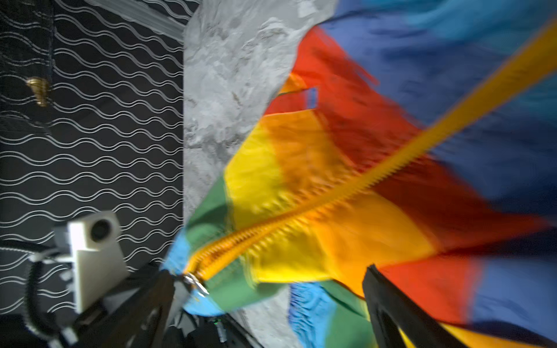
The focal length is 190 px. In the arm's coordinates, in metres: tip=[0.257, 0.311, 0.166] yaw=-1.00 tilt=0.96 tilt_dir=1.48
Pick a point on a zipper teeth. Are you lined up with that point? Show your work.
Zipper teeth: pixel (482, 100)
Going straight down, the gripper lands at: (336, 248)
Error right in the picture ~ 0.074 m
Error up in the picture ~ 0.093 m
Picture right, in the arm's axes = (cos(yaw), sin(yaw)) = (cos(-1.00), sin(-1.00)) = (0.540, -0.841)
Picture up, in the arm's axes = (-sin(yaw), cos(yaw)) = (0.841, 0.540)
Move = error right * picture right + error up * picture up = 0.074 * (0.540, -0.841) + 0.093 * (0.841, 0.540) = (0.118, -0.012) m
Goal = tip + move = (0.257, 0.311) + (0.118, -0.012) = (0.375, 0.299) m
Distance to move = sqrt(0.118**2 + (-0.012)**2) = 0.119 m
Lined up (within 0.02 m)? 0.119 >= 0.02, so no
